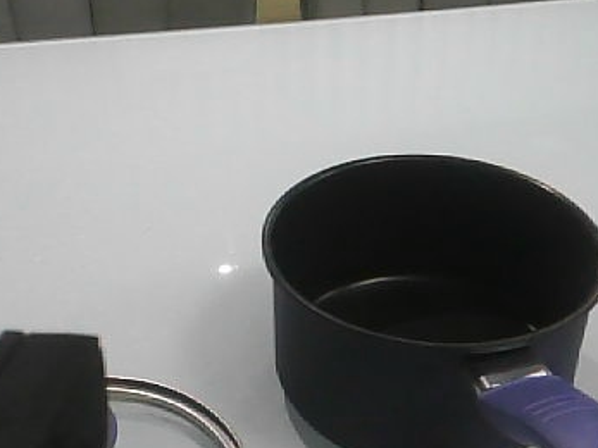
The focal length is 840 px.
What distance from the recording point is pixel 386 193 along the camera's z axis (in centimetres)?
48.8

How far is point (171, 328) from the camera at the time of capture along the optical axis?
0.50 meters

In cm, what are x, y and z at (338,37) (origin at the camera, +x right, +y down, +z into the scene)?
(4.2, -19.9, 89.1)

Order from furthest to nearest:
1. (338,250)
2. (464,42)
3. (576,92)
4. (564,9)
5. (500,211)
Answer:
(564,9) → (464,42) → (576,92) → (338,250) → (500,211)

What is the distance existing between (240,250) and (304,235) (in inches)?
3.72

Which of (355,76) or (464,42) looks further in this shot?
(464,42)

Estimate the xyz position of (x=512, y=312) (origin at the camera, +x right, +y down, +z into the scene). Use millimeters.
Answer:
(122, 51, 478)

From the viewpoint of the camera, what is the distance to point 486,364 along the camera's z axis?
0.35 meters

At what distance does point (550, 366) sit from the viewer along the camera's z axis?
0.37 metres

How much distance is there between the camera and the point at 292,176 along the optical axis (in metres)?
0.64

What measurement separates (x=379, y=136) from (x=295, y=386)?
1.068ft

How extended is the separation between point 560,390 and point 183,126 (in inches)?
18.13

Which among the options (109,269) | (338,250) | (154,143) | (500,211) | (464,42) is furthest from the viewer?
(464,42)

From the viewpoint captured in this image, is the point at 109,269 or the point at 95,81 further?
the point at 95,81

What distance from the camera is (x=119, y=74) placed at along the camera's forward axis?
80.2cm

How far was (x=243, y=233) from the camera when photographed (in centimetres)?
57.6

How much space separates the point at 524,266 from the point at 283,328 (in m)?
0.15

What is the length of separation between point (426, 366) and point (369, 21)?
0.65 metres

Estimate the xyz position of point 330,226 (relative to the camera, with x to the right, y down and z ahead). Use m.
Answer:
(0.018, 0.001, 0.489)

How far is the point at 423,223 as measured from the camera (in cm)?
49.6

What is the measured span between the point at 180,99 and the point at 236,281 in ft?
0.92

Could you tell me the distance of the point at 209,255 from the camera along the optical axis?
55.5 cm
